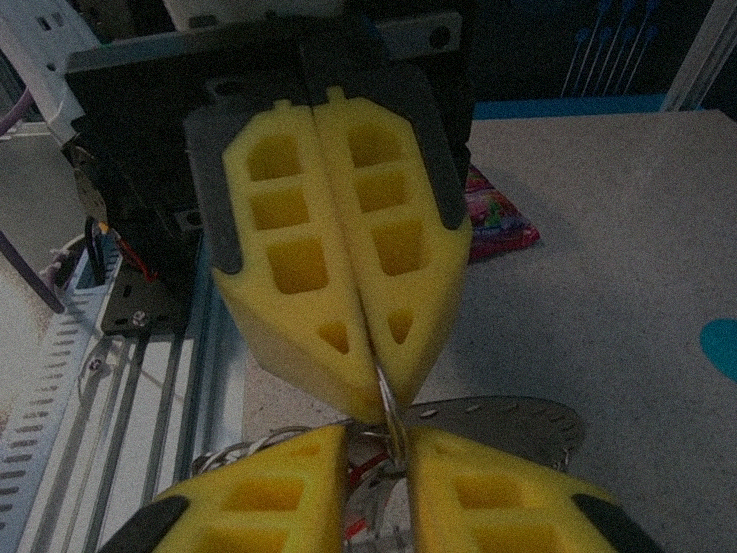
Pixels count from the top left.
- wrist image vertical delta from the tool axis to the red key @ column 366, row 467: 0.014m down
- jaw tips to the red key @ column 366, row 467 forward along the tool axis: 0.008m
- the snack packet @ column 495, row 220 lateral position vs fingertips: 0.124m right
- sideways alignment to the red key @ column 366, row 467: 0.002m left
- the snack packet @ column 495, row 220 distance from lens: 0.459m
